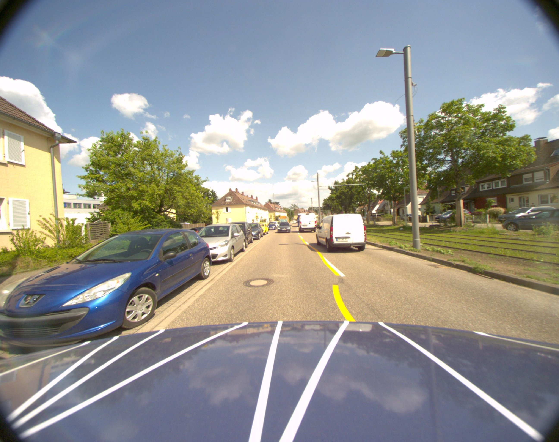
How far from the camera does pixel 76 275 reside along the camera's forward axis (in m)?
3.06

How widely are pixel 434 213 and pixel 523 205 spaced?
13.4m

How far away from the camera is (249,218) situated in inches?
2104

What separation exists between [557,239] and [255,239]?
680 inches

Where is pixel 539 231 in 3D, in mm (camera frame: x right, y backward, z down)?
(14224, -10768, 442)

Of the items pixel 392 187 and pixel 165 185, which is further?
pixel 392 187

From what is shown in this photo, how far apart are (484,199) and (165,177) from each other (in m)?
40.9

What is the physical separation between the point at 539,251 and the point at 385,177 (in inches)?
777

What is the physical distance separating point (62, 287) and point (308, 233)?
81.9ft

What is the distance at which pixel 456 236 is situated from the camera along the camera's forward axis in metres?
15.1

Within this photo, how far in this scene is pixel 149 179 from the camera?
1539 cm

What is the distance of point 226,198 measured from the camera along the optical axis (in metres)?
51.3

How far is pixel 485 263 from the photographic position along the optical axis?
687cm

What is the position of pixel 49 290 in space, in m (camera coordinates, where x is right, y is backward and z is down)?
(-3.08, -2.62, 0.89)

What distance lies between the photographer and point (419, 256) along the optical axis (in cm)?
791

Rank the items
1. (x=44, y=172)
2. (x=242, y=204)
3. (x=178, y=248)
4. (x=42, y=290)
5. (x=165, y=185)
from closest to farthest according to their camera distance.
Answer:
(x=42, y=290) → (x=178, y=248) → (x=44, y=172) → (x=165, y=185) → (x=242, y=204)

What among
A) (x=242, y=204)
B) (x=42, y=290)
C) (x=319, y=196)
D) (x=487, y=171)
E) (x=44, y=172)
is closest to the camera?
(x=42, y=290)

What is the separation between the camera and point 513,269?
6068mm

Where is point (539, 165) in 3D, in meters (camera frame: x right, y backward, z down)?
(31.71, -24.03, -7.01)

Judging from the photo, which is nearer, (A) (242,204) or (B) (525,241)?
(B) (525,241)

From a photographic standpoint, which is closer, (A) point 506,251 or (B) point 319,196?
(A) point 506,251

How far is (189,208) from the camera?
69.2 feet

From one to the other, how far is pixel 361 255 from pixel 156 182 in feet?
51.1
